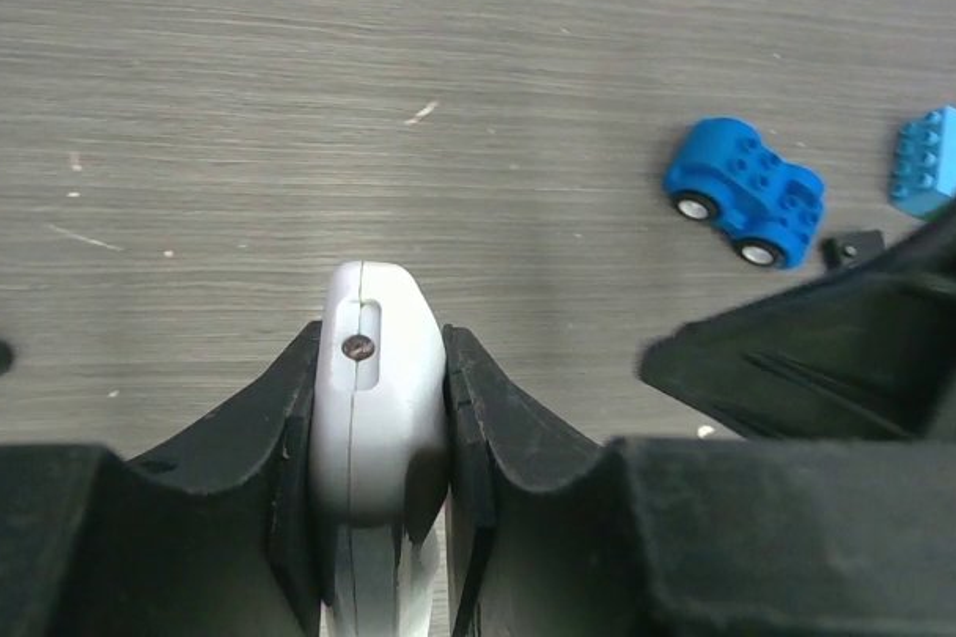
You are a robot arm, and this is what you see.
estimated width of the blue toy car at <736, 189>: 5.1 cm
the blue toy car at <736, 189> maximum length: 9.6 cm
